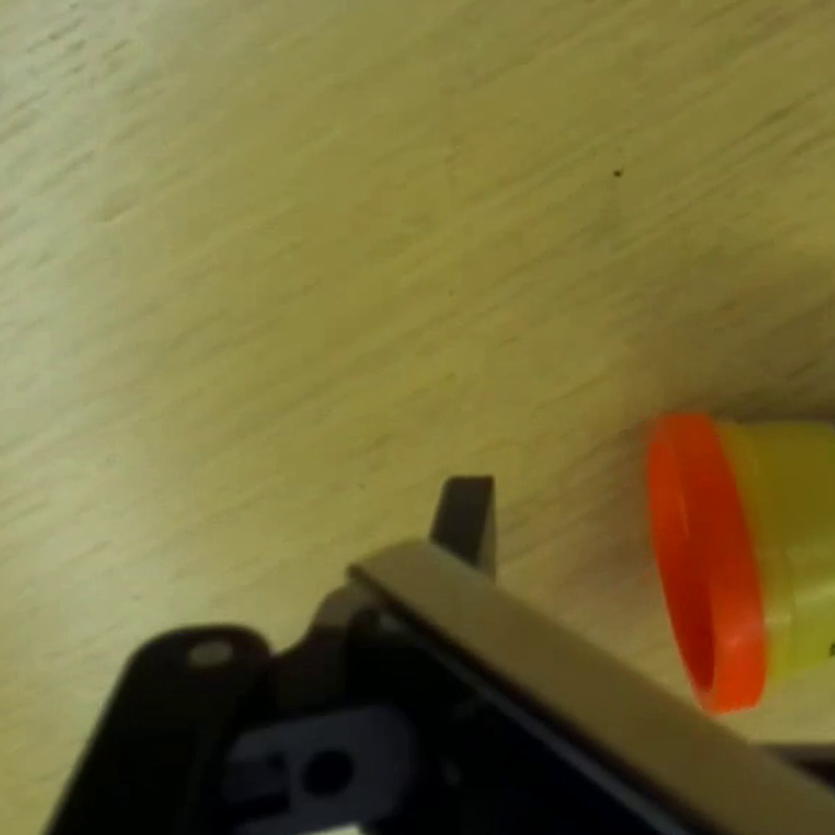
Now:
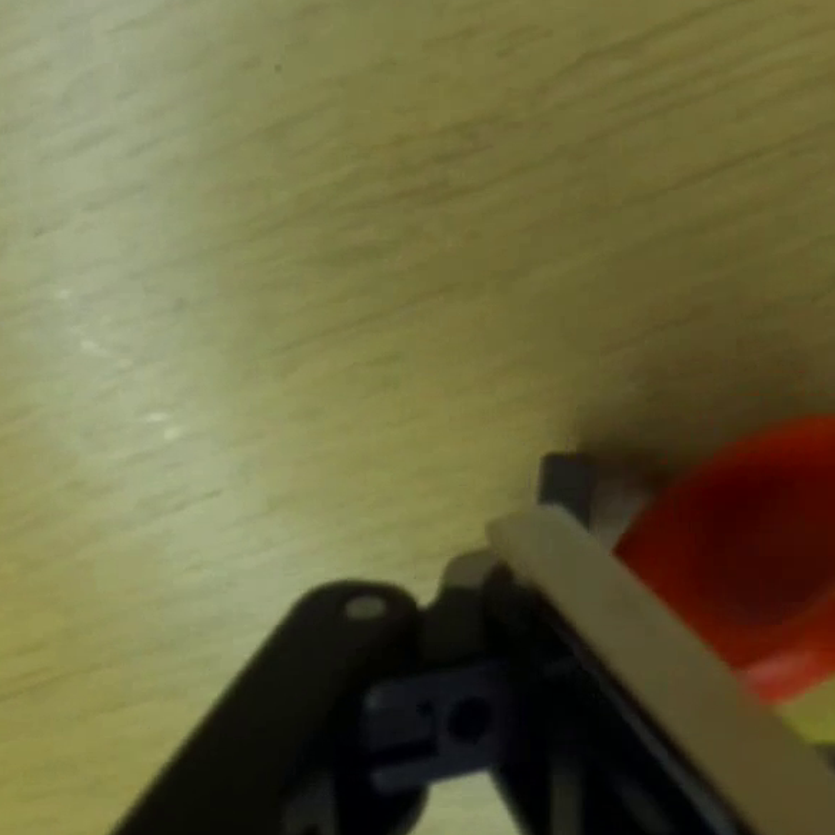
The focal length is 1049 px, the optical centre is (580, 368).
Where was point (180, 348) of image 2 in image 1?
hidden
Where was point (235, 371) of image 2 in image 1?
hidden
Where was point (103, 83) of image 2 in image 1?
[222, 509]
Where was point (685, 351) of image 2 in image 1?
hidden
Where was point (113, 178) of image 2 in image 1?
[235, 577]
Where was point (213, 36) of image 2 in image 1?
[308, 464]
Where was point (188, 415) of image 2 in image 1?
hidden
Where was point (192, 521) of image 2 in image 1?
hidden
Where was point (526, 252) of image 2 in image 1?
[571, 588]
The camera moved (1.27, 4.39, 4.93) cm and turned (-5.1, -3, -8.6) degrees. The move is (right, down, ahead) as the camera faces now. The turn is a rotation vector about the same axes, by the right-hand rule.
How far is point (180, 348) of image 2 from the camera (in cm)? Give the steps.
Same point in image 1: hidden, so can't triangulate
Depth by eye ≈ 17.8 cm
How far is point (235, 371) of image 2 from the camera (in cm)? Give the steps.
Same point in image 1: hidden, so can't triangulate
Depth by eye ≈ 17.8 cm
